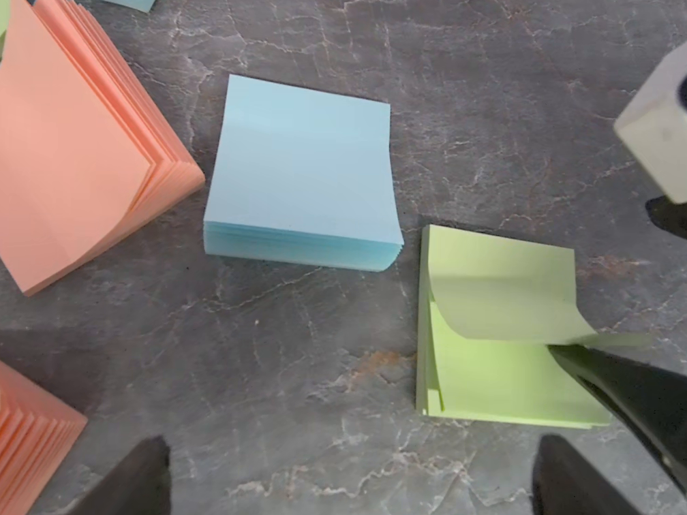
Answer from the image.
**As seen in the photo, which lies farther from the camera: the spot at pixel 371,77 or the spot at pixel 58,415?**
the spot at pixel 371,77

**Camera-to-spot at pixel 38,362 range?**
173 millimetres

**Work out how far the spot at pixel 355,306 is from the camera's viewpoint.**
207 millimetres

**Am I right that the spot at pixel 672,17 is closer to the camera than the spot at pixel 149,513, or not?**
no

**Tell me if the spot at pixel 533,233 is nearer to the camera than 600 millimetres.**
yes

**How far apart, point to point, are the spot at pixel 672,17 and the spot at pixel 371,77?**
229 millimetres

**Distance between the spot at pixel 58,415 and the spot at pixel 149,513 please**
84 millimetres

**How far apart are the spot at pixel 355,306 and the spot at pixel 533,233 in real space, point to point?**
101 millimetres

